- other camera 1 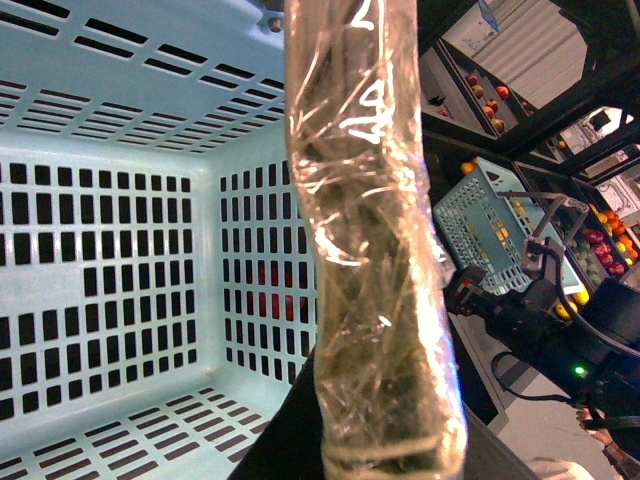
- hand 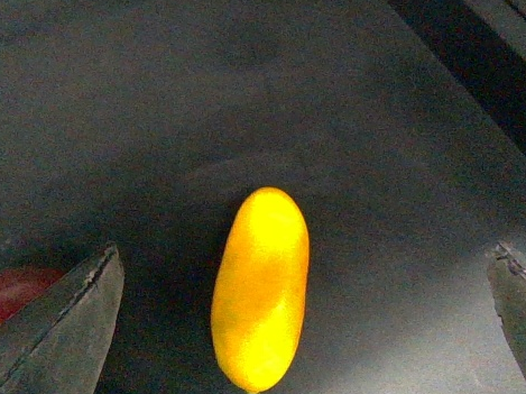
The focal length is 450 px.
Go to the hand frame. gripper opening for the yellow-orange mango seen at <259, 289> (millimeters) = 56
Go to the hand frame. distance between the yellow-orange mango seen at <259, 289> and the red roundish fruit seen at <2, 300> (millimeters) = 152
